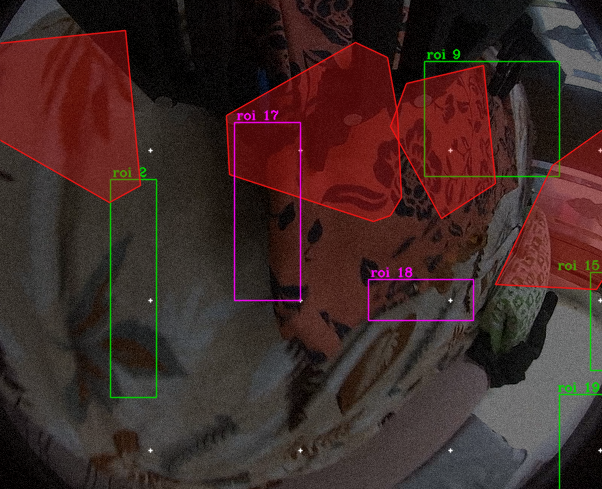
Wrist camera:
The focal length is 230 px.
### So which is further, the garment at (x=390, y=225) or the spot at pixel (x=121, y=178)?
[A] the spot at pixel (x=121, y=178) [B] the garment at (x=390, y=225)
[B] the garment at (x=390, y=225)

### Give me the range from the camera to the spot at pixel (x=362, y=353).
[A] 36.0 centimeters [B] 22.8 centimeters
[B] 22.8 centimeters

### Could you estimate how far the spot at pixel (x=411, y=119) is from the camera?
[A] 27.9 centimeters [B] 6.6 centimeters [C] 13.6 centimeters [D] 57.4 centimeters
[C] 13.6 centimeters

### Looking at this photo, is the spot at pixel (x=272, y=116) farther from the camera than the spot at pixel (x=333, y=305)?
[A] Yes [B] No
[B] No

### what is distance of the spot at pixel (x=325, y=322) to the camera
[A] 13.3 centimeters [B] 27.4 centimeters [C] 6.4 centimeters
[A] 13.3 centimeters

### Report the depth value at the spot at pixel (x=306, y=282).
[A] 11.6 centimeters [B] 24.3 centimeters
[A] 11.6 centimeters

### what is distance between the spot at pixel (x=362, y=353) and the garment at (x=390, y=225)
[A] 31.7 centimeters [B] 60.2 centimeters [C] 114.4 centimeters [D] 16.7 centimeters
[D] 16.7 centimeters

